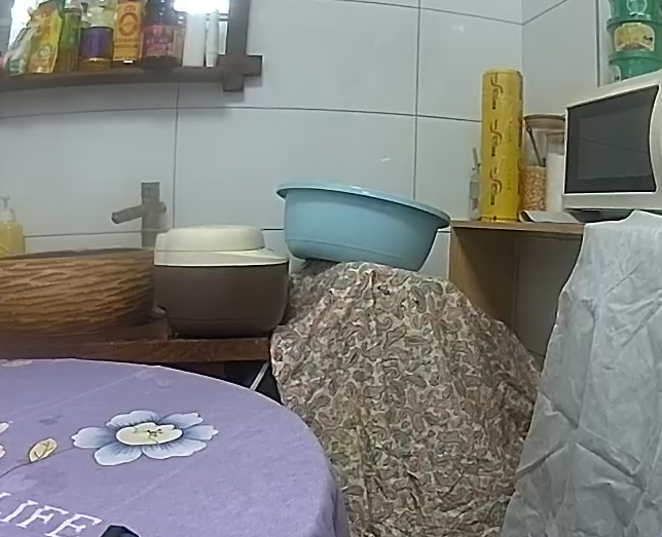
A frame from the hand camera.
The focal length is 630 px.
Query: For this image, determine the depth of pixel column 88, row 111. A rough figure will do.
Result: 56 in
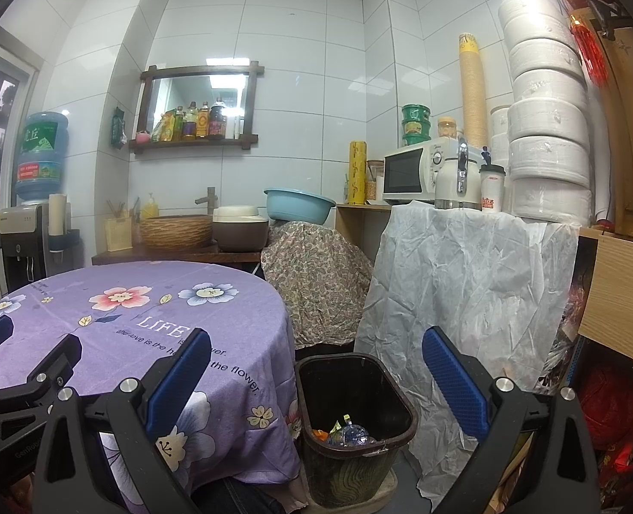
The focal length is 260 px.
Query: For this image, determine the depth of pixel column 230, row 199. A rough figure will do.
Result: 56 in
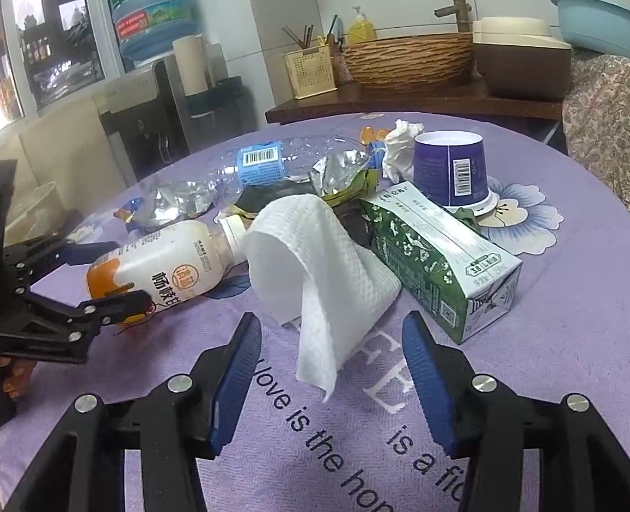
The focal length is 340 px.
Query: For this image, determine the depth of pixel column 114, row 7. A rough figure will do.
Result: 26 in
